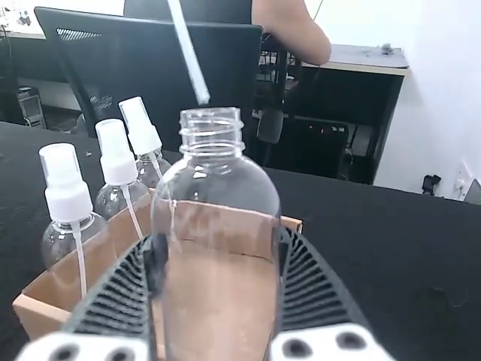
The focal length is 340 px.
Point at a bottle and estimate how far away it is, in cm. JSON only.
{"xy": [216, 203], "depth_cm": 10.9}
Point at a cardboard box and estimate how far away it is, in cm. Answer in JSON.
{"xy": [37, 308], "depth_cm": 20.1}
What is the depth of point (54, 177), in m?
0.184
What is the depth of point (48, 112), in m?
2.027
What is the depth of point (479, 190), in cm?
107.2
